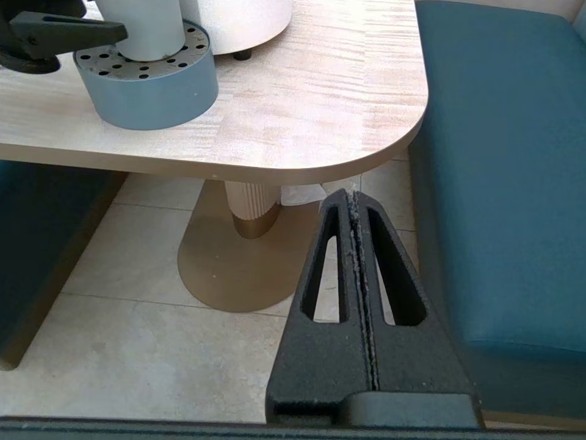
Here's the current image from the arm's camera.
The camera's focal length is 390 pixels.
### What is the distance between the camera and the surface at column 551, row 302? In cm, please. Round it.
57 cm

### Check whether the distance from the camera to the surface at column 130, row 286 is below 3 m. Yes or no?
Yes

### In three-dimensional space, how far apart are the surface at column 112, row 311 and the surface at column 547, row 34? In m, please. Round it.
1.46 m

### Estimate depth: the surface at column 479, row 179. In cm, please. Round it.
74 cm

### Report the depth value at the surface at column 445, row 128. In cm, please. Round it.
84 cm

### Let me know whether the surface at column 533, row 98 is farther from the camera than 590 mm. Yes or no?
Yes

